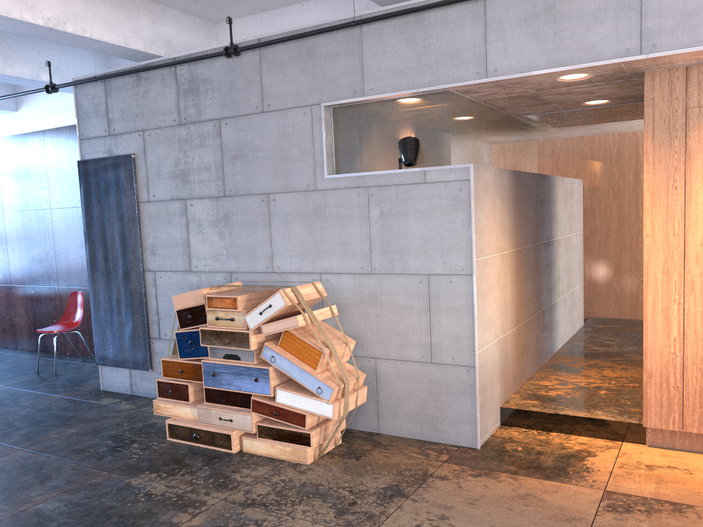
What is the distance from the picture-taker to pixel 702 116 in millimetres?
4097

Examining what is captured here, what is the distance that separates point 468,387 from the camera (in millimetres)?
4611

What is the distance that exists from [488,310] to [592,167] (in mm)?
4802

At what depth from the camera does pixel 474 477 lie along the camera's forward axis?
413 cm

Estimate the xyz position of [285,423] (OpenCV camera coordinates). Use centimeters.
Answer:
(-70, 112, 465)

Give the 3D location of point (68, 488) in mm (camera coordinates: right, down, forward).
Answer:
(-2160, 1479, 4251)

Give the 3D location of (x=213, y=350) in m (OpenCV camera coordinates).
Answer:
(-1.32, 0.60, 4.89)

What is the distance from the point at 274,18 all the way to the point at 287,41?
1632 millimetres

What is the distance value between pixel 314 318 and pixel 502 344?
1667 mm

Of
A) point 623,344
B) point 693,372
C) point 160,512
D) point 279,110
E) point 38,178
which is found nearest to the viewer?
point 160,512

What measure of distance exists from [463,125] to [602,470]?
274 cm

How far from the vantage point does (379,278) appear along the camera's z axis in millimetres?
4879

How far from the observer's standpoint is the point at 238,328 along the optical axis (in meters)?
4.66

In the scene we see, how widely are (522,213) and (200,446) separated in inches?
137

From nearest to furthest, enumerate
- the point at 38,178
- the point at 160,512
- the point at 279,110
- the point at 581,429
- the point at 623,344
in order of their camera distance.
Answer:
1. the point at 160,512
2. the point at 581,429
3. the point at 279,110
4. the point at 623,344
5. the point at 38,178

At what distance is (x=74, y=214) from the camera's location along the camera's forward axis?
8.21 m

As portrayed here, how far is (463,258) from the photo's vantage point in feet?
14.8

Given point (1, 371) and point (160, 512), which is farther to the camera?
point (1, 371)

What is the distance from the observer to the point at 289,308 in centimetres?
451

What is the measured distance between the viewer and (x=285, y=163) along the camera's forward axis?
17.0 feet

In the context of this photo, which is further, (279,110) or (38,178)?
(38,178)

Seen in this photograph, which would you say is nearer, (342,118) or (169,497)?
(169,497)

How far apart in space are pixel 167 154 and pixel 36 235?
4055 millimetres
